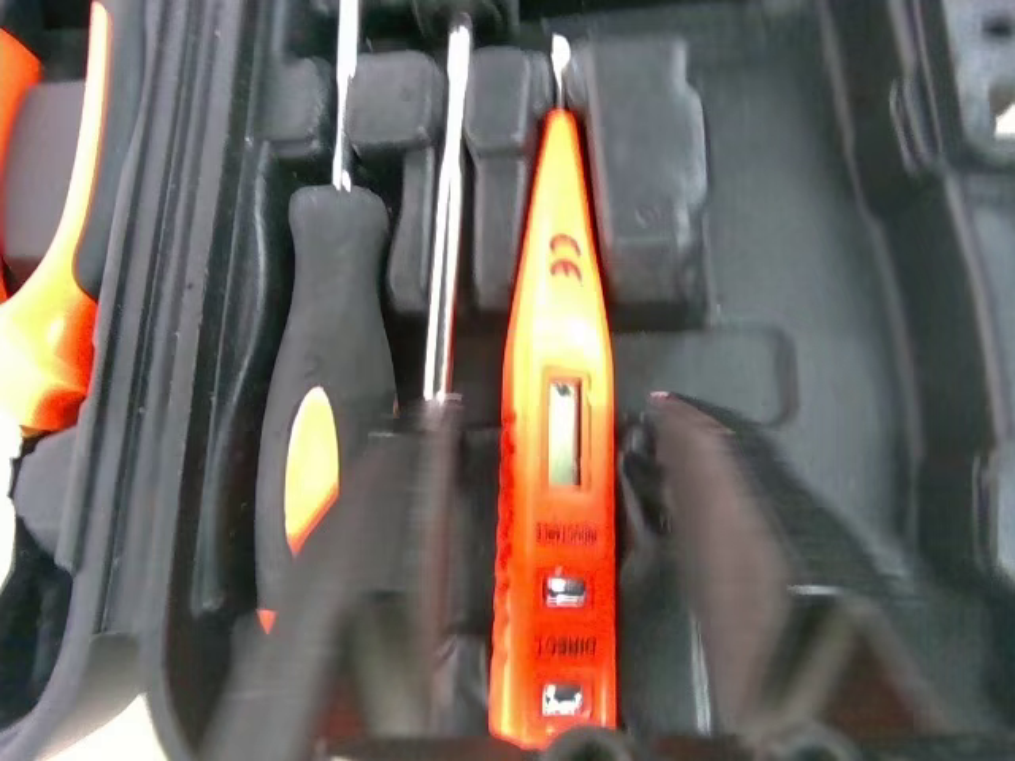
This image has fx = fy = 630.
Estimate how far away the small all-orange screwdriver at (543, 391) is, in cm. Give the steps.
Real span ≈ 1.7 cm
Opposite edges: (503, 391), (612, 391)
Apparent span = 612 − 503 = 109 px
Distance from the camera = focal length × real span / apparent span = 630 × 1.7 / 109 = 9.8 cm
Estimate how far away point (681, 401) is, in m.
0.10
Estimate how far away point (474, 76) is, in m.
0.11
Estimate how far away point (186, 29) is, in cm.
11.8
